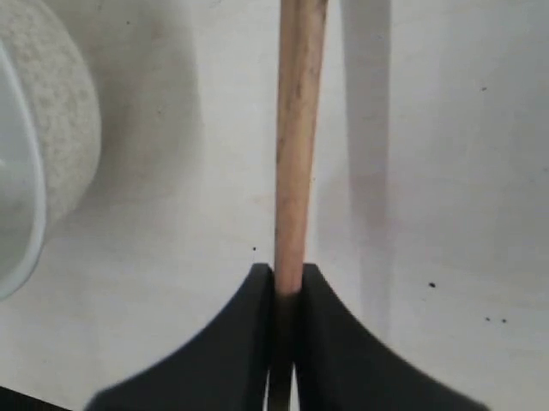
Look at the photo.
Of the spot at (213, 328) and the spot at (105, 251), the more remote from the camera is the spot at (105, 251).
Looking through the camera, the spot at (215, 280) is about 17.5 centimeters away.
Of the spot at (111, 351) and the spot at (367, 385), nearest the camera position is the spot at (367, 385).
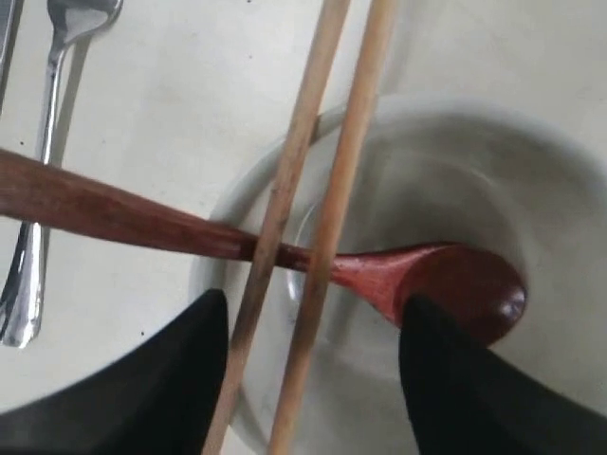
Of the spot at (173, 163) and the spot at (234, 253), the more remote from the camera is the spot at (173, 163).
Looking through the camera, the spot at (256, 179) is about 12.3 centimeters away.
